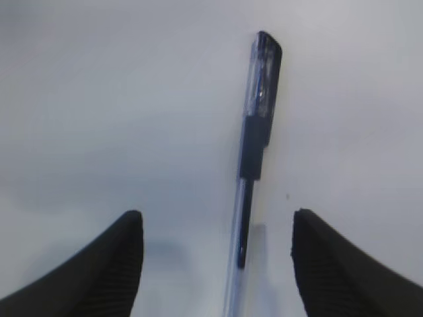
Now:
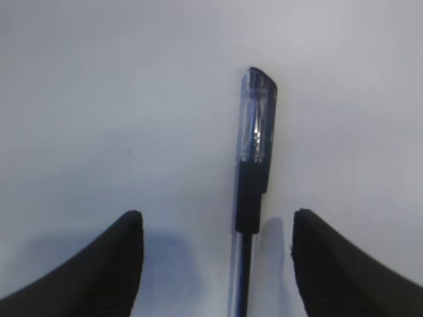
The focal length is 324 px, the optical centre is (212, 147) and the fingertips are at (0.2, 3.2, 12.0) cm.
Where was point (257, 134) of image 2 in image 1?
[262, 91]
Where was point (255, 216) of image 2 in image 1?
[257, 166]
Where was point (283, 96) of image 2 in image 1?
[287, 63]
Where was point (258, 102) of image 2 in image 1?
[264, 63]
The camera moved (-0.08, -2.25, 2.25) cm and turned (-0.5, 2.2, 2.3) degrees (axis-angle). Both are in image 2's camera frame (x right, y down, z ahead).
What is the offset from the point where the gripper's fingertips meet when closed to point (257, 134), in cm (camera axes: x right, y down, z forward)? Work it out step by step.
Match in image 1: (262, 91)
Lens distortion: small
With the camera's turn undone = (262, 91) rotated by (0.5, -2.2, -2.3) degrees = (247, 87)
Shift in y = 87 - 134 = -47 px
Pixels from centre = 87 - 147 = -60 px
Depth = (focal length * move down - pixels from centre * move ahead) / shift = (324 * (-2.25) - (-60) * 2.25) / (-47) = (-729 - (-135)) / (-47) = -594 / (-47) = 12.6 cm
Right of the camera = (x - centre x) * depth / focal length = (257 - 212) * 12.6 / 324 = 1.8 cm
Down from the camera = (y - centre y) * depth / focal length = (134 - 147) * 12.6 / 324 = -0.5 cm
Offset = (right, down, depth) - fingertips = (1.8, -0.5, 12.6) - (0.2, 3.2, 12.0) = (1.6, -3.7, 0.6) cm
Would closing now pinch that exact spot? no
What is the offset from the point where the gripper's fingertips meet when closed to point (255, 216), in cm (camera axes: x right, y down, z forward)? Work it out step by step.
Match in image 1: (257, 166)
Lens distortion: small
With the camera's turn undone = (257, 166) rotated by (0.5, -2.2, -2.3) degrees = (245, 162)
Shift in y = 162 - 216 = -54 px
Pixels from centre = 162 - 147 = 15 px
Depth = (focal length * move down - pixels from centre * move ahead) / shift = (324 * (-2.25) - 15 * 2.25) / (-54) = (-729 - 33.75) / (-54) = -762.75 / (-54) = 14.1 cm
Right of the camera = (x - centre x) * depth / focal length = (255 - 212) * 14.1 / 324 = 1.9 cm
Down from the camera = (y - centre y) * depth / focal length = (216 - 147) * 14.1 / 324 = 3.0 cm
Offset = (right, down, depth) - fingertips = (1.9, 3.0, 14.1) - (0.2, 3.2, 12.0) = (1.7, -0.2, 2.1) cm
Would closing now pinch that exact spot? no
